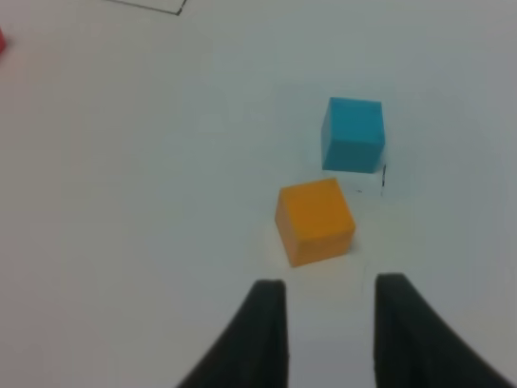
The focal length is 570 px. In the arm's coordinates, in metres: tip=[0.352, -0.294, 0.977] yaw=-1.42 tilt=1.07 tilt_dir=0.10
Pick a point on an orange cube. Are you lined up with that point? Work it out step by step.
Orange cube: pixel (315, 222)
Going straight down, the gripper lands: below the picture
Error right in the picture ≈ 0.023 m
Error up in the picture ≈ 0.150 m
Picture right, in the arm's axes = (cos(yaw), sin(yaw)) = (cos(-1.42), sin(-1.42)) = (0.150, -0.989)
Picture up, in the arm's axes = (-sin(yaw), cos(yaw)) = (0.989, 0.150)
Move = error right * picture right + error up * picture up = 0.023 * (0.150, -0.989) + 0.150 * (0.989, 0.150) = (0.152, 0.000) m
New position = tip + move = (0.352, -0.294) + (0.152, 0.000) = (0.504, -0.294) m
Distance to move = sqrt(0.152^2 + 0.000^2) = 0.152 m
Lined up (within 0.02 m)? 0.152 >= 0.02, so no
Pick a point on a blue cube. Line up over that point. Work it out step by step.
Blue cube: pixel (352, 133)
Going straight down, the gripper lands: below the picture
Error right in the picture ≈ 0.051 m
Error up in the picture ≈ 0.226 m
Picture right, in the arm's axes = (cos(yaw), sin(yaw)) = (cos(-1.42), sin(-1.42)) = (0.150, -0.989)
Picture up, in the arm's axes = (-sin(yaw), cos(yaw)) = (0.989, 0.150)
Move = error right * picture right + error up * picture up = 0.051 * (0.150, -0.989) + 0.226 * (0.989, 0.150) = (0.231, -0.017) m
New position = tip + move = (0.352, -0.294) + (0.231, -0.017) = (0.583, -0.311) m
Distance to move = sqrt(0.231^2 + (-0.017)^2) = 0.232 m
Lined up already (within 0.02 m)? 0.232 >= 0.02, so no
